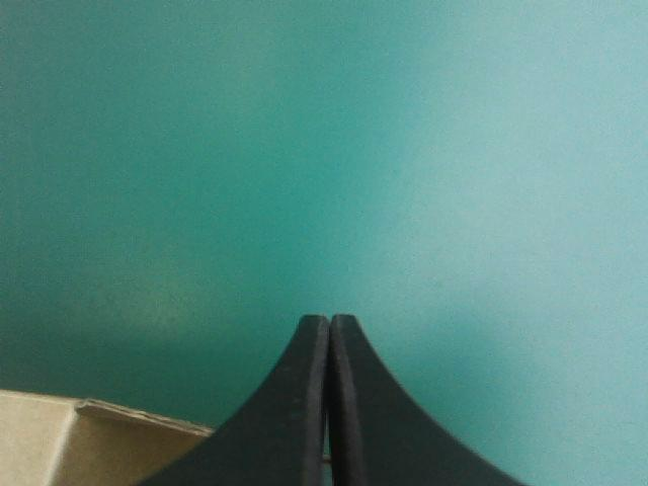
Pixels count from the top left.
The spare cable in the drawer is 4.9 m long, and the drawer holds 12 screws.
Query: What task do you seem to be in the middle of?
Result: Unclear, perhaps handling a cardboard box
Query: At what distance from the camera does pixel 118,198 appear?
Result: Pixel 118,198 sits about 354 millimeters away.
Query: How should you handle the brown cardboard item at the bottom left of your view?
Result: Grip its edge gently so that the cardboard doesn't bend or crush.
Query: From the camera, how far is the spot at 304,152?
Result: Close to 321 millimeters.
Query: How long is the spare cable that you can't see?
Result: 4.9 m
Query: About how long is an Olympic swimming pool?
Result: 50 metres
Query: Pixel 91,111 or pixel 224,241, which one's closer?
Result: pixel 224,241
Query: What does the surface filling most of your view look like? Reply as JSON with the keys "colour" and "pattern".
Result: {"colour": "teal", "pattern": "plain"}
